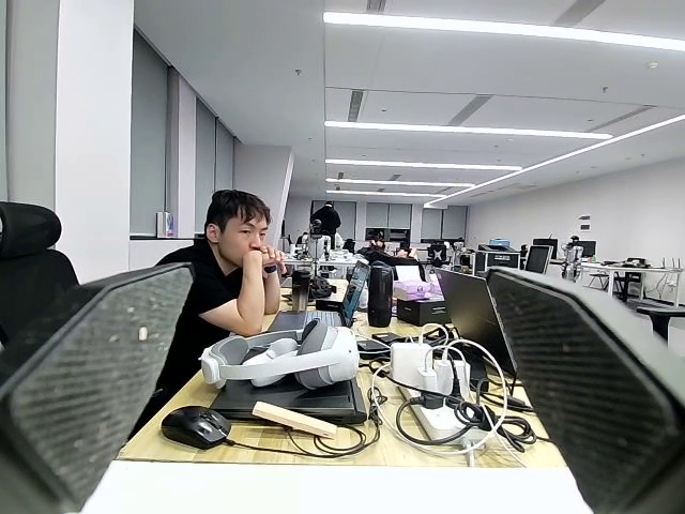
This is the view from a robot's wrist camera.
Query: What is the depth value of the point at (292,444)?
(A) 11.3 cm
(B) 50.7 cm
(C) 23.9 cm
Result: (B) 50.7 cm
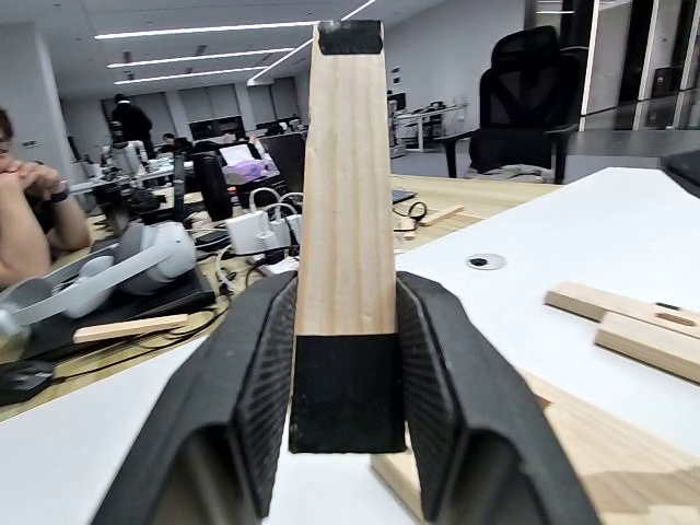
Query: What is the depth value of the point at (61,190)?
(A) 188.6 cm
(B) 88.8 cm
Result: (B) 88.8 cm
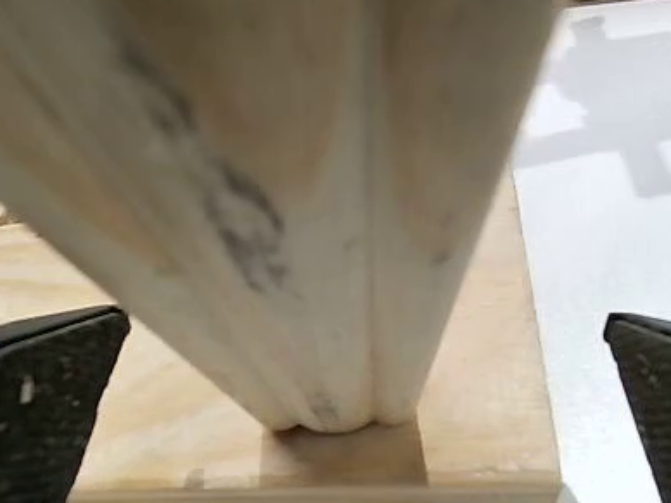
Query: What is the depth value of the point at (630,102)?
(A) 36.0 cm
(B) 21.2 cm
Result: (B) 21.2 cm
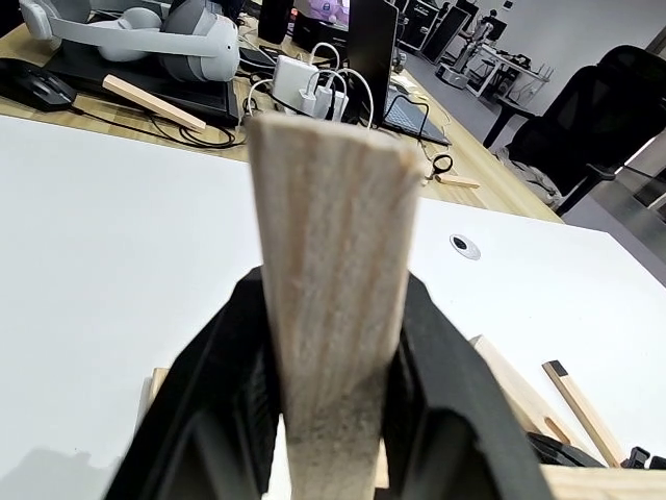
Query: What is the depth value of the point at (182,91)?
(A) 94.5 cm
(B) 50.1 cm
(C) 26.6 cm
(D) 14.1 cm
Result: (B) 50.1 cm
